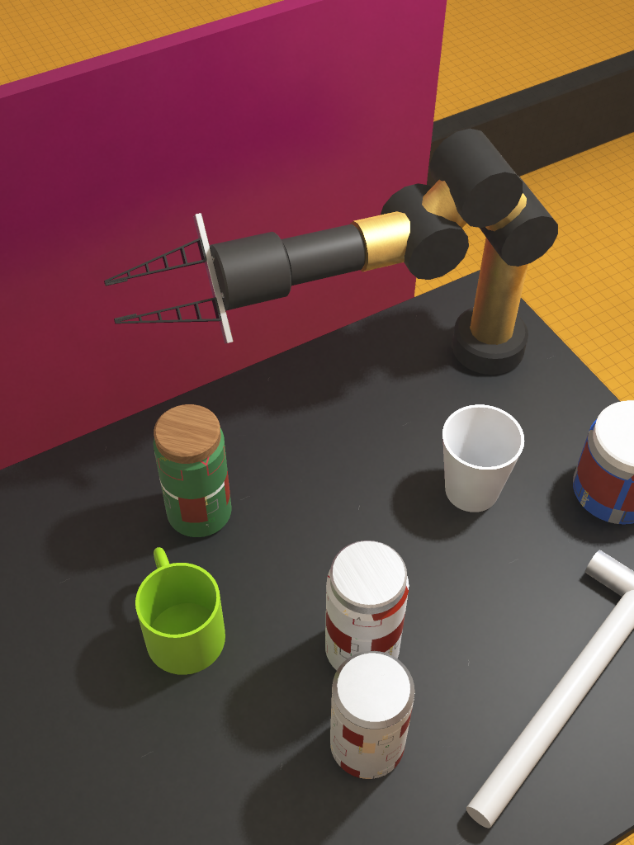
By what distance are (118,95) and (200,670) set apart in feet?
1.878

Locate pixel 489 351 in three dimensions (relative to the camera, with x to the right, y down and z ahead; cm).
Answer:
(19.2, -7.9, 117.2)

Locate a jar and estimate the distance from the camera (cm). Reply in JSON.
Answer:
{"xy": [192, 469], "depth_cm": 96.4}

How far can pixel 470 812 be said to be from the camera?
2.901 feet

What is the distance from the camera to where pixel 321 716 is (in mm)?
947

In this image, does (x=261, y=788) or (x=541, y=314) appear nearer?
(x=261, y=788)

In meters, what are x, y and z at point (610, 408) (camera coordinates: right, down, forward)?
(0.290, -0.013, 1.037)

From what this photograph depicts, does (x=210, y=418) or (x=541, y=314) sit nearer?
(x=210, y=418)

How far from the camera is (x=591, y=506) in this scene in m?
1.067

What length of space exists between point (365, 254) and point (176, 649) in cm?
40.3

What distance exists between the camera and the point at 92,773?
0.914 meters

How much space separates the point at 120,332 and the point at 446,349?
40.1 cm

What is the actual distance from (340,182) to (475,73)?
1715 mm

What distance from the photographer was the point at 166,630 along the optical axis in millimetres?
994

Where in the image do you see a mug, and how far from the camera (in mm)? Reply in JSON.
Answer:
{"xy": [181, 611], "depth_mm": 1006}

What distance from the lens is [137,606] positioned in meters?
0.930

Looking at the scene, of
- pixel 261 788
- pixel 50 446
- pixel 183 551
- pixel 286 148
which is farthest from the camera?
pixel 50 446

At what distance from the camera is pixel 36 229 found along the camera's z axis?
112.1cm

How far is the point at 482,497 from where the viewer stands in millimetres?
1053
